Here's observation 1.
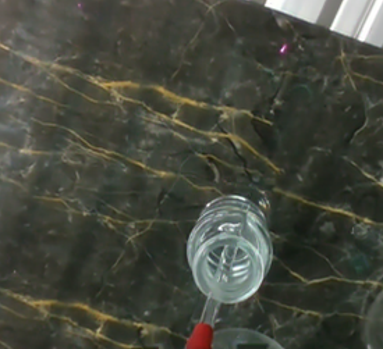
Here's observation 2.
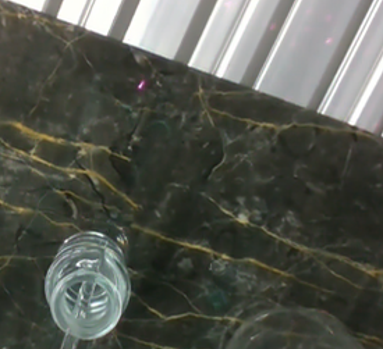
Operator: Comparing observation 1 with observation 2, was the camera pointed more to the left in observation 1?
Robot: Yes.
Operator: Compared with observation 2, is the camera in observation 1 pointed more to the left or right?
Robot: Left.
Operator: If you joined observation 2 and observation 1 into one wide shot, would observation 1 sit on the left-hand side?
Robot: Yes.
